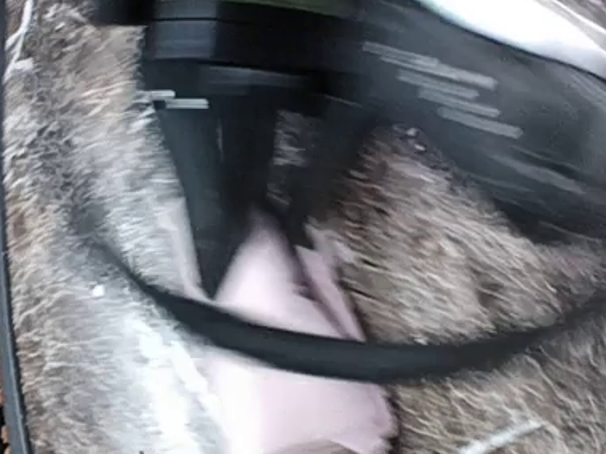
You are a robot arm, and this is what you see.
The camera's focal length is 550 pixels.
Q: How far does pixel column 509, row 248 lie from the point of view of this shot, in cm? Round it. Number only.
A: 19
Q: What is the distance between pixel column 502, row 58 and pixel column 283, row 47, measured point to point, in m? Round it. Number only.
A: 0.05
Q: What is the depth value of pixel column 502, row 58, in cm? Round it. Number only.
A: 8
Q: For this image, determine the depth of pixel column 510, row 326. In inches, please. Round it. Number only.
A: 7
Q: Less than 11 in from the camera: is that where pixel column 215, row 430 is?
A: yep
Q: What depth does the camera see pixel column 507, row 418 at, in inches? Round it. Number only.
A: 7
